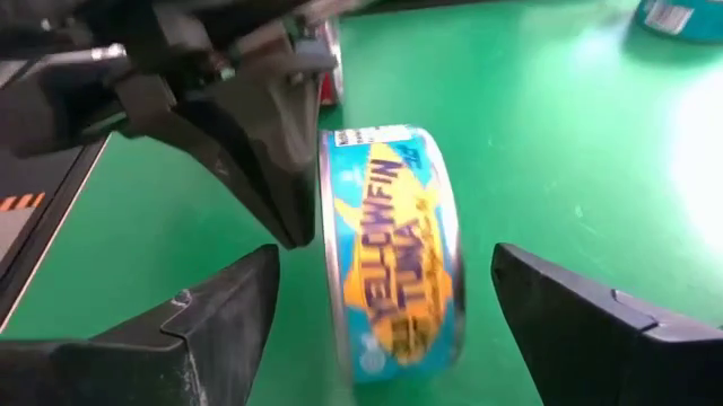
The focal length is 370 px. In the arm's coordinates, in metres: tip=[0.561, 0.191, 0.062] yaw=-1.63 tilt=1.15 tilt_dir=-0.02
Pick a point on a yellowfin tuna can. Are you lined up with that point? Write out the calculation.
Yellowfin tuna can: pixel (390, 254)
Spot straight below the gripper: (393, 263)
Gap right in the image ~ -0.001 m
Gap up in the image ~ -0.004 m
Image right, in the arm's axes = (cos(yaw), sin(yaw)) = (cos(-1.63), sin(-1.63)) = (-0.059, -0.998)
Image up, in the arm's axes = (-sin(yaw), cos(yaw)) = (0.998, -0.059)
Move = gap right * image right + gap up * image up = -0.001 * (-0.059, -0.998) + (-0.004) * (0.998, -0.059) = (-0.004, 0.001) m
New position = tip + move = (0.561, 0.191) + (-0.004, 0.001) = (0.557, 0.192) m
Length of the move = sqrt((-0.004)**2 + 0.001**2) = 0.004 m
Lined up (within 0.02 m)? 0.004 < 0.02, so yes
